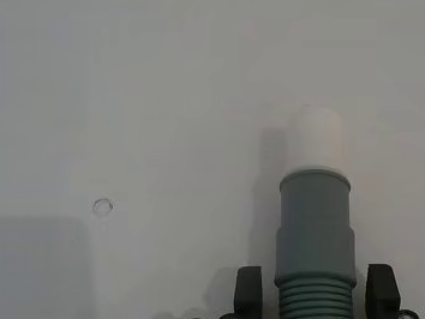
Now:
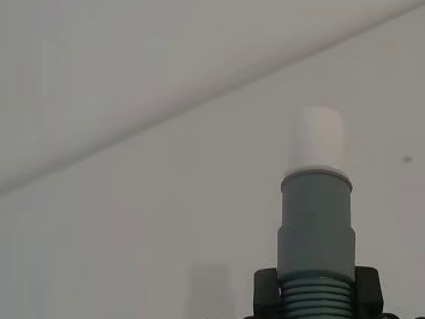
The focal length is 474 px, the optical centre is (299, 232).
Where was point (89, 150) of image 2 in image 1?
out of view
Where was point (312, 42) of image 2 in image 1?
out of view
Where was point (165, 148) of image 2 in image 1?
out of view
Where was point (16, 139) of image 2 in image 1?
out of view
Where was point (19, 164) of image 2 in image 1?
out of view
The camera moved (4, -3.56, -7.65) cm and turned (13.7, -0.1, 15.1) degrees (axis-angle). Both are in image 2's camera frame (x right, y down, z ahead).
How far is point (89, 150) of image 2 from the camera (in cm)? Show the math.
In image 1: out of view, so can't triangulate
Estimated depth ~ 33.2 cm
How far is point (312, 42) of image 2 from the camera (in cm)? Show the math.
In image 1: out of view, so can't triangulate
Estimated depth ~ 40.1 cm
